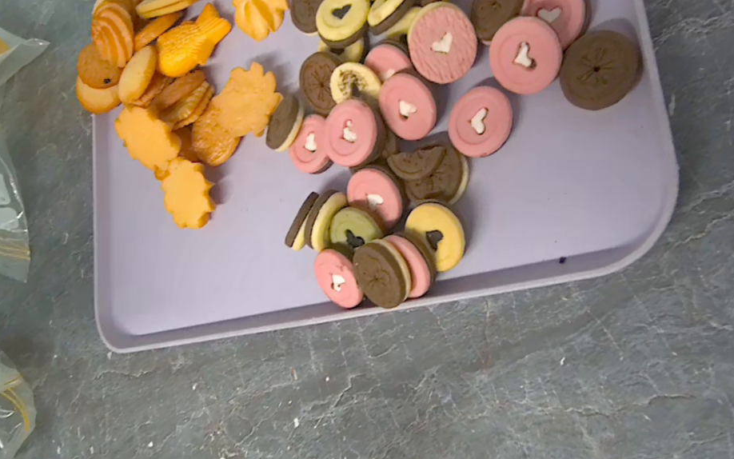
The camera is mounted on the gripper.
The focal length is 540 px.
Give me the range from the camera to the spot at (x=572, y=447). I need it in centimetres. 22 centimetres.
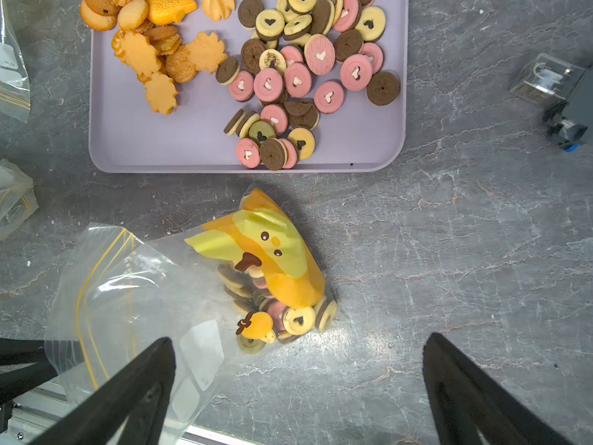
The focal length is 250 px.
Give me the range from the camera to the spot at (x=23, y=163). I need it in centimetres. 36 centimetres.
